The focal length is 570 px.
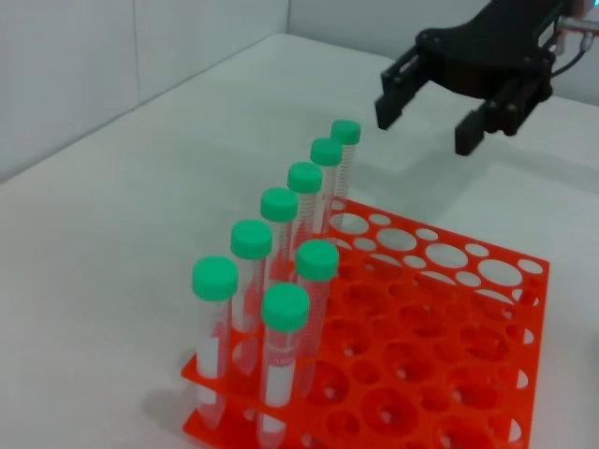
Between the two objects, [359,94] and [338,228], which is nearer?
[338,228]

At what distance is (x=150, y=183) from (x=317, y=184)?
23.2 cm

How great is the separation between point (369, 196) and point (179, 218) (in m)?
0.182

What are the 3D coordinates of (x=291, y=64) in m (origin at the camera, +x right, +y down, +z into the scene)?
(-0.002, -0.236, 0.826)

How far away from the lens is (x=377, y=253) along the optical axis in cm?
38.8

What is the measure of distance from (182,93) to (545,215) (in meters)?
0.431

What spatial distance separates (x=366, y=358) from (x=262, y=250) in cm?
8.4

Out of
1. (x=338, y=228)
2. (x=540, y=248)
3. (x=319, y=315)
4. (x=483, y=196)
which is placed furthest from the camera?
(x=483, y=196)

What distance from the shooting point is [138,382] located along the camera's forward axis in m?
0.340

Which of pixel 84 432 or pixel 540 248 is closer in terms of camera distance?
pixel 84 432

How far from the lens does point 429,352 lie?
1.038 ft

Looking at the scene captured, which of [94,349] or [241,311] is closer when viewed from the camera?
[241,311]

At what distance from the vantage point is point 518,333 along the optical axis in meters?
0.344

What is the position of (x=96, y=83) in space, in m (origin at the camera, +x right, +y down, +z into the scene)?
(-0.197, -0.145, 0.578)

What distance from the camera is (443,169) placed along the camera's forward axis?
606 millimetres

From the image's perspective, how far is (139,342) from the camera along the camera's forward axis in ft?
1.196

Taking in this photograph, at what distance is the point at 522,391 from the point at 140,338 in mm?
228

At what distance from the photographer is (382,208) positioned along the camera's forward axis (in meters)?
0.530

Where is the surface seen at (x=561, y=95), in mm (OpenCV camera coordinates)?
(396, -195, 852)

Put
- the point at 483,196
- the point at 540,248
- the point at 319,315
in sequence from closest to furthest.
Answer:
the point at 319,315, the point at 540,248, the point at 483,196

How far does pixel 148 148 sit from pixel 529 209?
1.240ft

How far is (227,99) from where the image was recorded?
69.7 cm

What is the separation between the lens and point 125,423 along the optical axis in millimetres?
316
